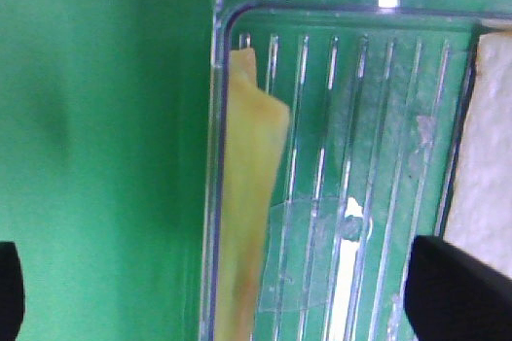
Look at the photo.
> Is the bread slice located at (487,219) on the gripper's right or left side?
(1) left
(2) right
2
> In your own frame, how far and which ways do you need to move to touch the green cloth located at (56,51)?
(1) right 0.052 meters, up 0.045 meters, forward 0.062 meters
(2) left 0.052 meters, up 0.045 meters, forward 0.062 meters
(3) left 0.052 meters, down 0.045 meters, forward 0.062 meters
(4) right 0.052 meters, down 0.045 meters, forward 0.062 meters
2
> Along the approach vector, what's the offset from the TCP to the bread slice located at (487,219)?
(1) 0.107 meters
(2) 0.420 meters
(3) 0.212 meters
(4) 0.054 meters
4
